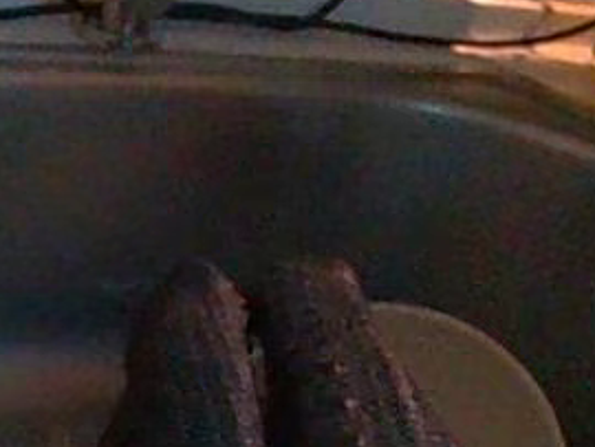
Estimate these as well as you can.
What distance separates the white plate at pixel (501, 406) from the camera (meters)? 0.381
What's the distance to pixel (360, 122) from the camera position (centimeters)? 47.1
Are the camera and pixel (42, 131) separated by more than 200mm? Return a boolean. True
